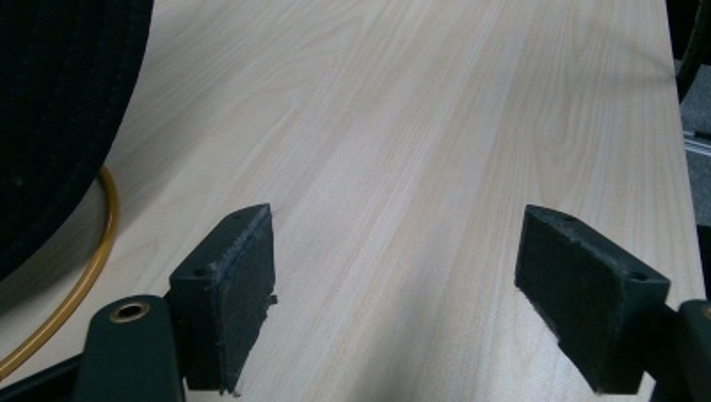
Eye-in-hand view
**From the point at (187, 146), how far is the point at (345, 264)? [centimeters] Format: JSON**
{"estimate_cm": 11.7}

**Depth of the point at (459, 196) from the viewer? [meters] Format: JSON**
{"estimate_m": 0.198}

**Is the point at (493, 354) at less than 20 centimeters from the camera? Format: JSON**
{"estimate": true}

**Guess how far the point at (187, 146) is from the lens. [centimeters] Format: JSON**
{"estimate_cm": 21.8}

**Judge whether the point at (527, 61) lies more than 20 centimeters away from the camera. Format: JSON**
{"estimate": true}

